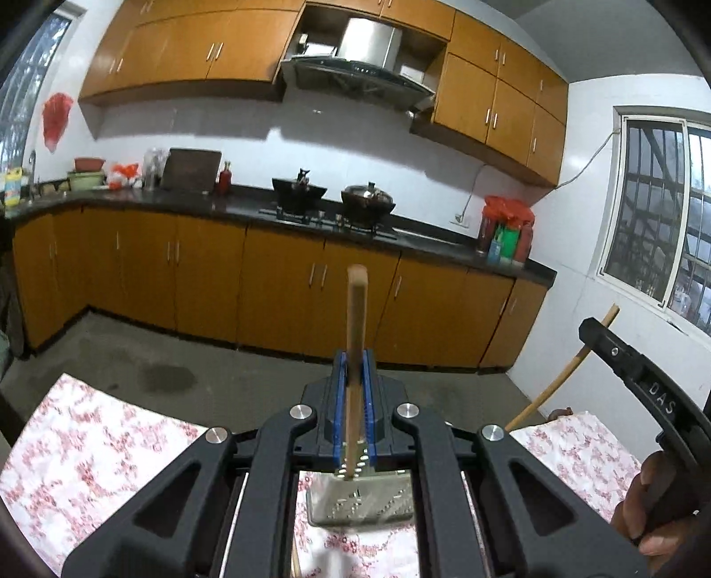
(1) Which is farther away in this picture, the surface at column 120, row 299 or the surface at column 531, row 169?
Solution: the surface at column 531, row 169
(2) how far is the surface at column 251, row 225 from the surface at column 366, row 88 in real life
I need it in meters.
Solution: 1.04 metres
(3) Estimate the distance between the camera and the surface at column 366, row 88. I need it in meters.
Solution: 1.30 metres
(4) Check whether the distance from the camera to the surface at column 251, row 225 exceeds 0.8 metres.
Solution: yes
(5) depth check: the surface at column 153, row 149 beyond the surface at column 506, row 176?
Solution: no
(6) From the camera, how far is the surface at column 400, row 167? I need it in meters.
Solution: 1.74 metres
